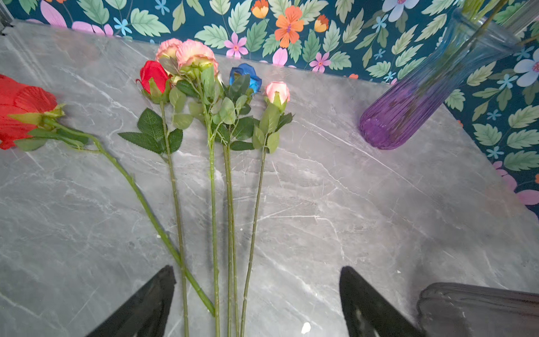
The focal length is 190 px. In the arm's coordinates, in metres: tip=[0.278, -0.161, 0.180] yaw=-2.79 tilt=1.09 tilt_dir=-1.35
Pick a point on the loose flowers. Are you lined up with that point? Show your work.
Loose flowers: at (210, 87)
Spot straight below the gripper: (223, 298)
Gap right in the image ~ -0.056 m
Gap up in the image ~ 0.286 m
Image right, in the arm's axes = (cos(yaw), sin(yaw)) = (cos(-2.79), sin(-2.79)) = (-0.939, -0.344)
Image up, in the arm's axes = (-sin(yaw), cos(yaw)) = (0.344, -0.939)
Move = gap right * image right + gap up * image up = -0.056 * (-0.939, -0.344) + 0.286 * (0.344, -0.939) = (0.151, -0.249) m
Target = tip + move = (0.278, -0.161) + (0.151, -0.249) = (0.429, -0.410) m
Distance to move = sqrt(0.151**2 + (-0.249)**2) = 0.291 m
Lined up (within 0.02 m)? 0.291 >= 0.02, so no
